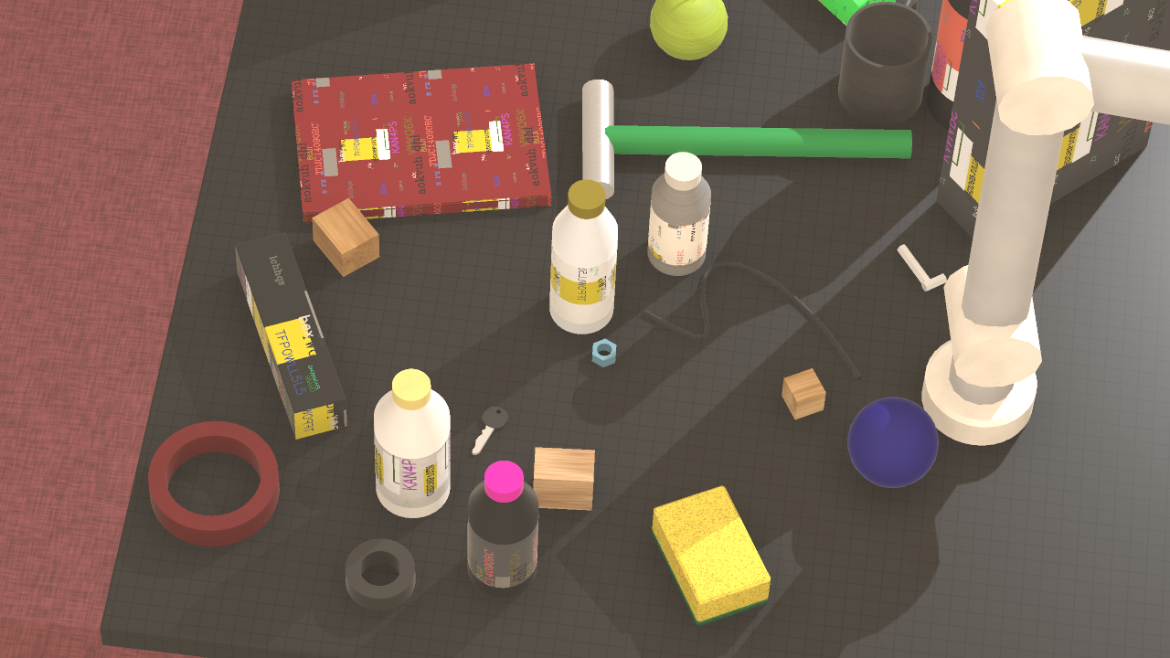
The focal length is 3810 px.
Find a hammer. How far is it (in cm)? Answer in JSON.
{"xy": [717, 139], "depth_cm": 324.3}
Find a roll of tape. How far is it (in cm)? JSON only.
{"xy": [211, 442], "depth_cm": 306.6}
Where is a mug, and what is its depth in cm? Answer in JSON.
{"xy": [885, 62], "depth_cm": 332.1}
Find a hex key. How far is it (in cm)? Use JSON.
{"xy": [920, 270], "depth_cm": 319.0}
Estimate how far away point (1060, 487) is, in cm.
308.0
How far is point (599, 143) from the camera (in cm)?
323.4
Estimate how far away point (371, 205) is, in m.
3.21
